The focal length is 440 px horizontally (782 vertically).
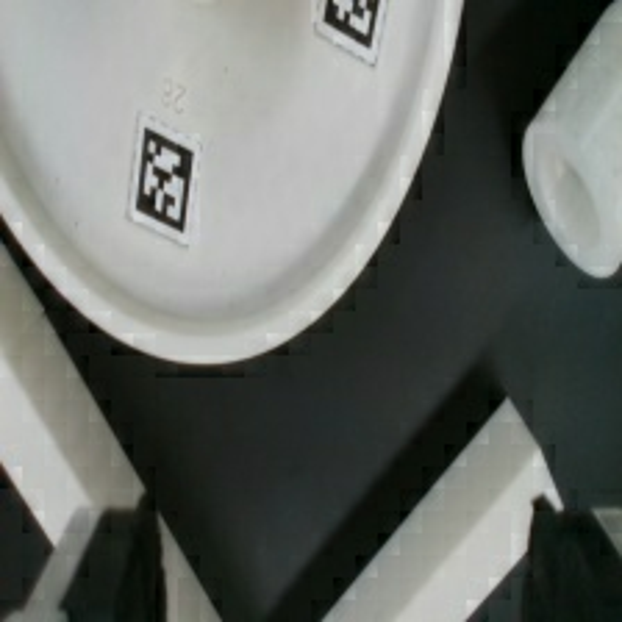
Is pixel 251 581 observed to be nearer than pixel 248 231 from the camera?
No

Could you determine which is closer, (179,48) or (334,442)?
(179,48)

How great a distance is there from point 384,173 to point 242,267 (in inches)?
2.42

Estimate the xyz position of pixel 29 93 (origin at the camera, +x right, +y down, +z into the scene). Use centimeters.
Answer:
(-10.9, -4.5, 16.6)

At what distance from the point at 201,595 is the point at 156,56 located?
14.0cm

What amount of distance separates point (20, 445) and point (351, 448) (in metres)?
0.136

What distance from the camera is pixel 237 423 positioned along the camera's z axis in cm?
20.1

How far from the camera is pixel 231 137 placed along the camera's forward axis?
176mm

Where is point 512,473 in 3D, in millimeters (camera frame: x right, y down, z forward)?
(83, 40, 185)

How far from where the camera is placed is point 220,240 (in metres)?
0.181

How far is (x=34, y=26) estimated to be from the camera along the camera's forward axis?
165 mm

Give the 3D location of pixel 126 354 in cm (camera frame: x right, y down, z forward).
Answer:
(-8.3, 1.2, 19.4)

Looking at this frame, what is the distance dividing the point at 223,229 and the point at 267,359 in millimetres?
39

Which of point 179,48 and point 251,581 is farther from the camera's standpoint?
point 251,581

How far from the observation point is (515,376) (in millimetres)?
204

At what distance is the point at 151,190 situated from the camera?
17.7 cm

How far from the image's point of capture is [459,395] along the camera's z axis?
203mm

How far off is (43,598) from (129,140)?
13.1 centimetres

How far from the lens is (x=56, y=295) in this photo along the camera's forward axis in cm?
18.9

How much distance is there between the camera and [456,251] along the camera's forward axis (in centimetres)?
19.2

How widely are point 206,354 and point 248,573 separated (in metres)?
0.073
